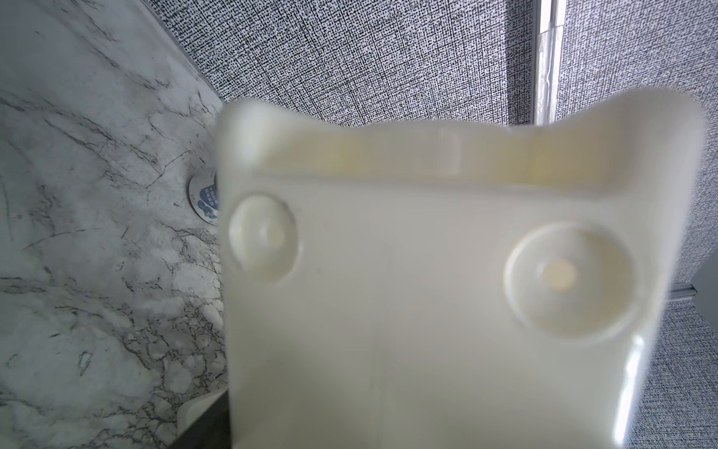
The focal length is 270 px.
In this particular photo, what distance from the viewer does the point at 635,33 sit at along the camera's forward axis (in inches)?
14.99

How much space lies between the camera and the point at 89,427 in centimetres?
22.6

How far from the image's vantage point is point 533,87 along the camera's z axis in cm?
43.1

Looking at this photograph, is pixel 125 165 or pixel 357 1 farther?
pixel 357 1

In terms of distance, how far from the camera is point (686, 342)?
2.360 ft

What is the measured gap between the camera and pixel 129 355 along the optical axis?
0.848 ft

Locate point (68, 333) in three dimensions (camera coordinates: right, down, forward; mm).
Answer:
(-223, 79, 227)

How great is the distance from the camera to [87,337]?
0.775 feet

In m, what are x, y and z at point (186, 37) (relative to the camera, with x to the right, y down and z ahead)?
(-0.246, -0.251, 0.409)

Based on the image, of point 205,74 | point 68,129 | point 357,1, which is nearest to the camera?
point 68,129

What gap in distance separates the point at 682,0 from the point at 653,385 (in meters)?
0.877

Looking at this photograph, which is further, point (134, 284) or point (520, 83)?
point (520, 83)

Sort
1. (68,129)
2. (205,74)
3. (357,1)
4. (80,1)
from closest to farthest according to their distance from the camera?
(68,129) → (80,1) → (357,1) → (205,74)

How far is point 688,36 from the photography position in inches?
14.92

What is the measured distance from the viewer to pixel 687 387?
2.202 ft

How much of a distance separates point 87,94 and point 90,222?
11.7 cm

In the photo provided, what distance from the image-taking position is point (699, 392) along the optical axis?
0.657m

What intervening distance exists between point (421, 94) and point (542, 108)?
0.202 meters

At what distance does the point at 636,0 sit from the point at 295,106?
53.0 cm

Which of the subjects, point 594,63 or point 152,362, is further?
point 594,63

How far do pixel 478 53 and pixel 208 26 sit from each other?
406 mm

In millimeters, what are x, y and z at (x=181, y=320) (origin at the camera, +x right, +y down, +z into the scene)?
(-188, 96, 306)

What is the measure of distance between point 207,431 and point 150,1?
0.497 meters
